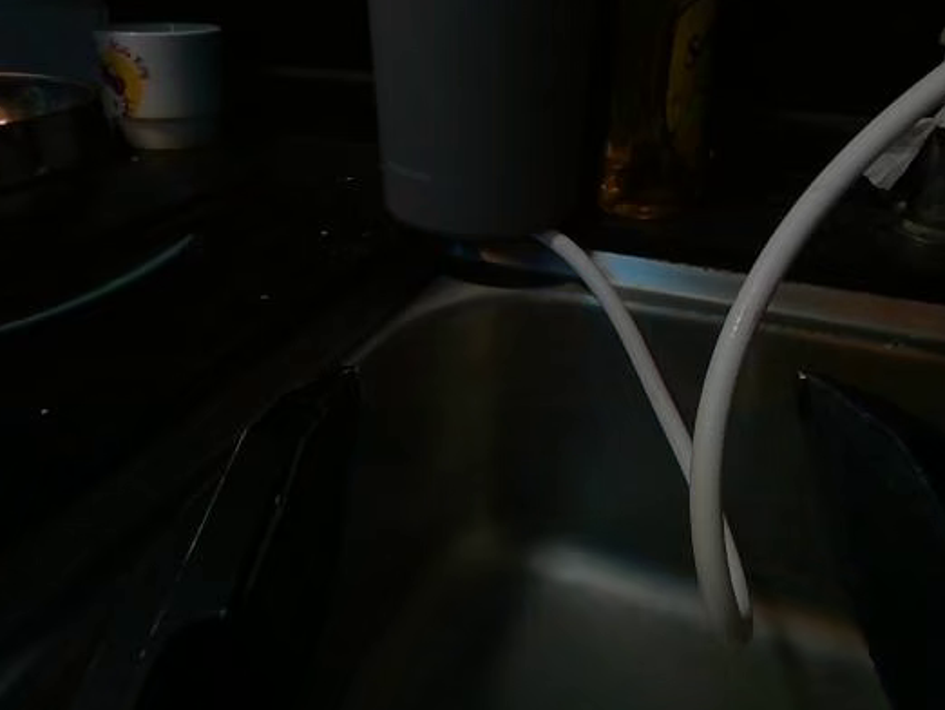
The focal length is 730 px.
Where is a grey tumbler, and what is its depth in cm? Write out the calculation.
Position in the image: (477, 37)
Edges: (372, 47), (594, 47)
Span in the image = 594 − 372 = 222 px
True span ≈ 11.4 cm
Depth = focal length × true span ÷ span in the image = 730 × 11.4 ÷ 222 = 37.5 cm
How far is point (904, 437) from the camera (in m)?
0.083
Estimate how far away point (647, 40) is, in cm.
37.9
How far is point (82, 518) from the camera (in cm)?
22.0
